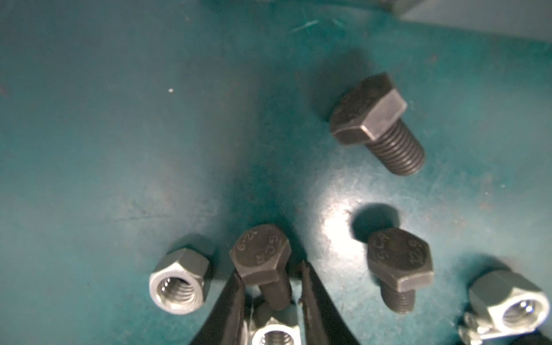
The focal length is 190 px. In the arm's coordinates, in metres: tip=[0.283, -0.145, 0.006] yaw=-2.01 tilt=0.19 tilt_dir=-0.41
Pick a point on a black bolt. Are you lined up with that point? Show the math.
Black bolt: pixel (263, 257)
Where the gripper would land: (271, 278)
Gap right in the image: about -0.003 m
Gap up in the image: about 0.022 m
Image right, in the arm's axes = (cos(yaw), sin(yaw)) = (cos(-2.01), sin(-2.01)) = (-0.425, -0.905)
Image up, in the arm's axes = (-sin(yaw), cos(yaw)) = (0.905, -0.425)
Move = gap right * image right + gap up * image up = -0.003 * (-0.425, -0.905) + 0.022 * (0.905, -0.425) = (0.021, -0.007) m
Goal = tip + move = (0.283, -0.145) + (0.021, -0.007) = (0.304, -0.152) m
Length of the move = sqrt(0.021^2 + (-0.007)^2) = 0.022 m
Lined up (within 0.02 m)? 0.022 >= 0.02, so no
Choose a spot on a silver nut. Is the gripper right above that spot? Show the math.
Silver nut: pixel (179, 287)
Where the gripper would land: (271, 278)
Gap right in the image: about -0.043 m
Gap up in the image: about -0.002 m
Image right, in the arm's axes = (cos(yaw), sin(yaw)) = (cos(-2.01), sin(-2.01)) = (-0.425, -0.905)
Image up, in the arm's axes = (-sin(yaw), cos(yaw)) = (0.905, -0.425)
Move = gap right * image right + gap up * image up = -0.043 * (-0.425, -0.905) + (-0.002) * (0.905, -0.425) = (0.016, 0.040) m
Goal = tip + move = (0.283, -0.145) + (0.016, 0.040) = (0.299, -0.105) m
Length of the move = sqrt(0.016^2 + 0.040^2) = 0.043 m
Lined up (within 0.02 m)? 0.043 >= 0.02, so no
